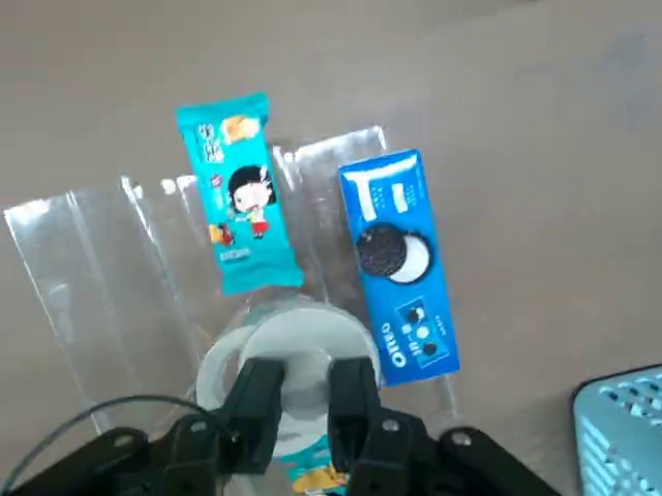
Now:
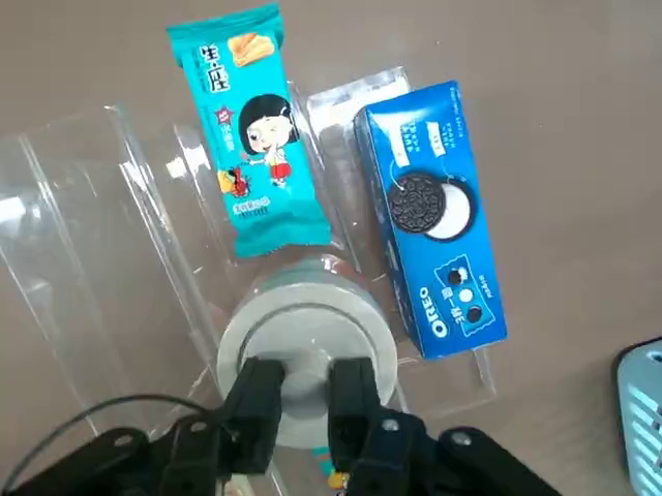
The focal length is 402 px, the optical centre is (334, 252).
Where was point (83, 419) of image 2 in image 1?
[85, 418]
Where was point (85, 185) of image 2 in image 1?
[102, 216]
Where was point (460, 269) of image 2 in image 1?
[418, 309]
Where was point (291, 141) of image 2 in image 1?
[270, 203]
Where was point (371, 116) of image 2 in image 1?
[344, 176]
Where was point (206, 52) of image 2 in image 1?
[204, 130]
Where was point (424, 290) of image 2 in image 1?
[386, 326]
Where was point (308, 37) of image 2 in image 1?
[301, 96]
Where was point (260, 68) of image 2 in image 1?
[246, 144]
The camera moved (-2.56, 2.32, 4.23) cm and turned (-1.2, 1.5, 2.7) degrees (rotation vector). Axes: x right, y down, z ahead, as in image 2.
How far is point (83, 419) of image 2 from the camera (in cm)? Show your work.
Same point in image 1: (85, 418)
Lens distortion: small
Without the rotation = (85, 418) rotated by (1.2, -1.5, -2.7) degrees = (80, 423)
Shift in y = 423 - 419 = 4 px, too small to triangulate
Depth by eye ≈ 34.8 cm
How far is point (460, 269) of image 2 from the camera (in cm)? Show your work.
Same point in image 1: (418, 309)
Lens distortion: small
Without the rotation = (418, 309) rotated by (1.2, -1.5, -2.7) degrees = (409, 296)
Shift in x = 409 - 460 = -51 px
Pixels from centre = 409 - 334 = 75 px
Depth = (focal length · move right - pixels from centre · move ahead) / shift = (402 · (-2.56) - 75 · 4.23) / (-51) = (-1029.12 - 317.25) / (-51) = -1346.37 / (-51) = 26.4 cm
